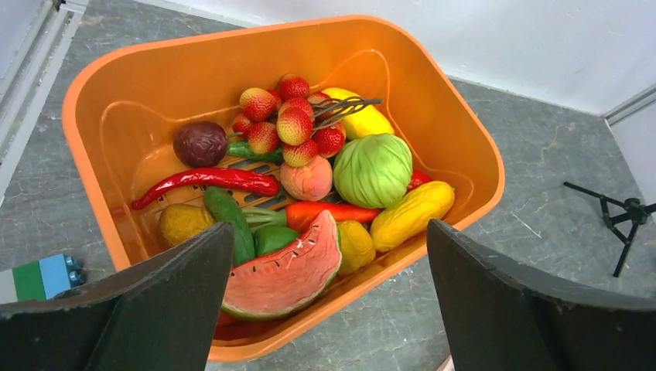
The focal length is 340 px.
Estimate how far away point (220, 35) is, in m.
0.33
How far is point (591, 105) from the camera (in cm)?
80.2
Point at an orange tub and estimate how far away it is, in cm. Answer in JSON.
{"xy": [158, 85], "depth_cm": 33.1}
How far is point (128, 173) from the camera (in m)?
0.36
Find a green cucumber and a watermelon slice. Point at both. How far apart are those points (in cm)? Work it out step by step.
Green cucumber: at (222, 205), depth ~ 35.1 cm
Watermelon slice: at (276, 282), depth ~ 29.5 cm
Offset in the image plane ~ 9.3 cm
Depth offset = 35.1 - 29.5 = 5.6 cm
Distance = sqrt(offset in the image plane**2 + depth offset**2) = sqrt(9.3**2 + 5.6**2) = 10.9 cm
